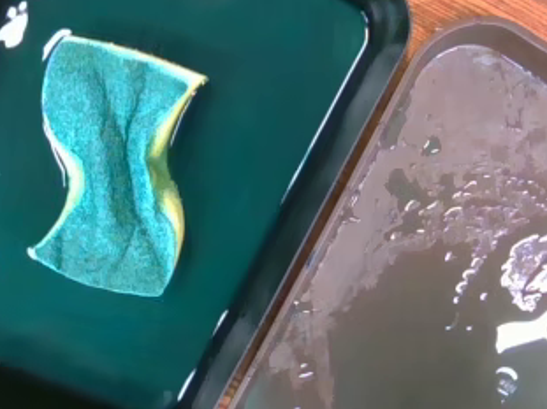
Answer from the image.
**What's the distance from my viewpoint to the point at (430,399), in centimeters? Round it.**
36 centimeters

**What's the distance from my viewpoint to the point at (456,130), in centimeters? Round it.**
32 centimeters

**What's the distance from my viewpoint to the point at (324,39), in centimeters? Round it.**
30 centimeters

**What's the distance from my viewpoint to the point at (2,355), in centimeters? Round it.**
30 centimeters

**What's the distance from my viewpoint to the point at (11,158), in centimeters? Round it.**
28 centimeters

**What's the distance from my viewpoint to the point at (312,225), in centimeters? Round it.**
30 centimeters

